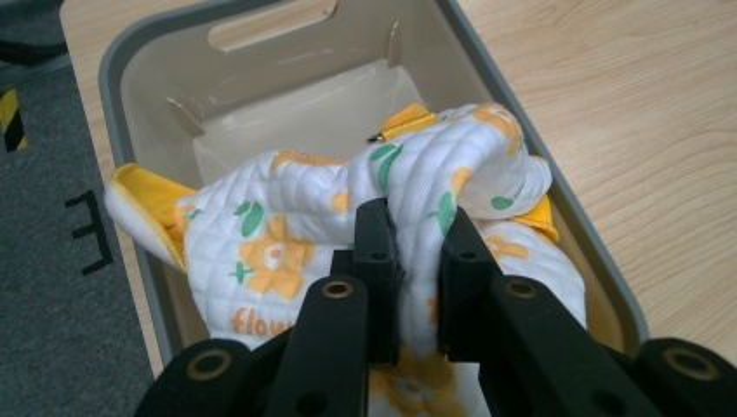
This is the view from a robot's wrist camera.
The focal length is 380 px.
Operator: Can the camera see the bin right now? Return JSON.
Robot: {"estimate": true}
Operator: Tell me the distance from the viewpoint to the point at (x=475, y=18). [centimetres] Return JSON.
Robot: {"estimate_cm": 31.6}
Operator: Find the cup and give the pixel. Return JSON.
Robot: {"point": null}
